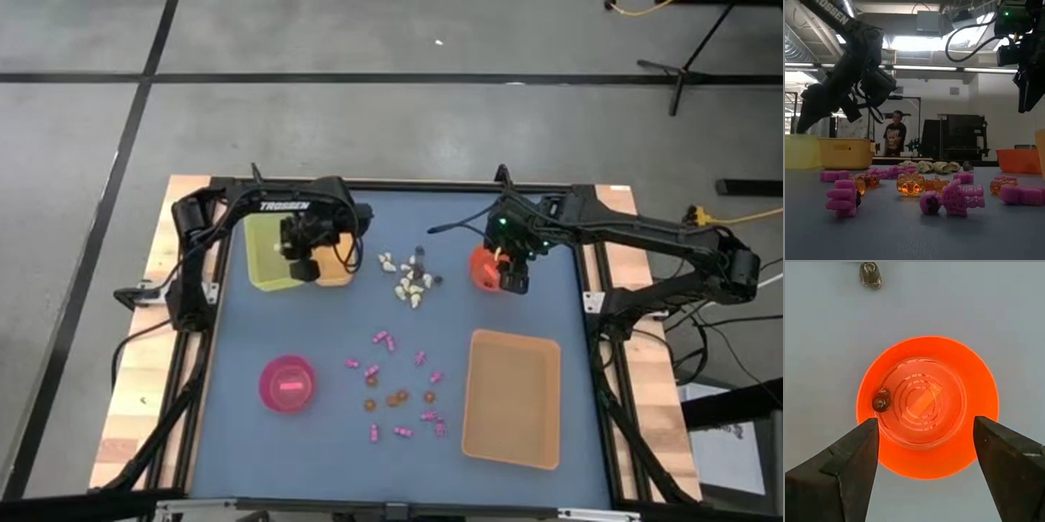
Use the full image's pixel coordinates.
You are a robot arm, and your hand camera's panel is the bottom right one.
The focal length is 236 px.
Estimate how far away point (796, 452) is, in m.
0.22
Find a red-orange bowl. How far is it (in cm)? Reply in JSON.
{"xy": [925, 406], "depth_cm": 23.2}
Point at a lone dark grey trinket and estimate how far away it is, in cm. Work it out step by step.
Pixel: (870, 273)
Endpoints: (859, 276), (880, 276)
Span in pixels = 880 - 859 = 21 px
Actual span ≈ 1.9 cm
Depth = focal length * actual span / span in pixels = 236 * 1.9 / 21 = 21.4 cm
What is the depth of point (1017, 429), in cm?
24.5
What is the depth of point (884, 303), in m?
0.22
